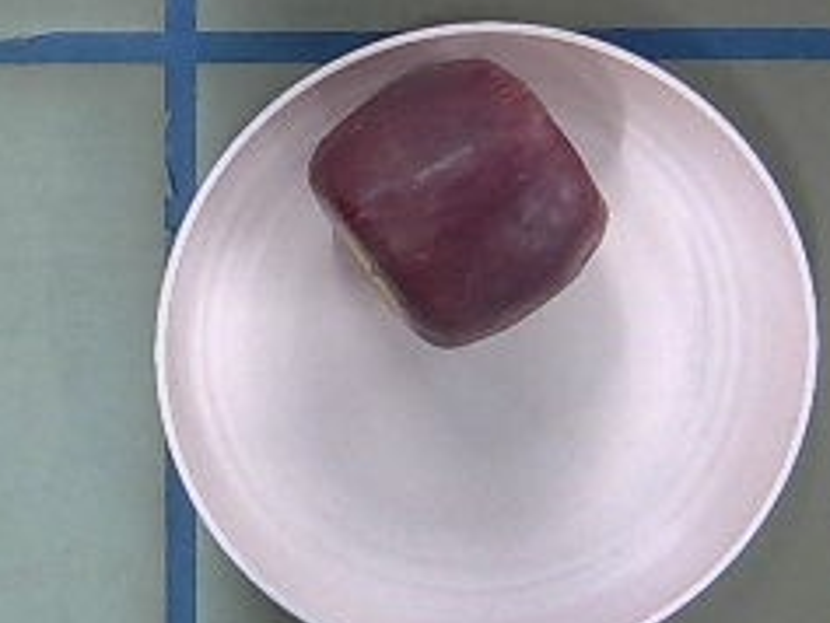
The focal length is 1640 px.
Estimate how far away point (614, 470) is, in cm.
51.4
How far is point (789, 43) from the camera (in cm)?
50.2
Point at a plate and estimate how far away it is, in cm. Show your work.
Pixel: (509, 502)
Endpoints: (155, 348), (817, 348)
Size in the image = 817 − 155 = 662 px
Physical size ≈ 19.6 cm
Distance = focal length × physical size ÷ size in the image = 1640 × 19.6 ÷ 662 = 48.6 cm
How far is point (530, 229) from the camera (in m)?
0.44
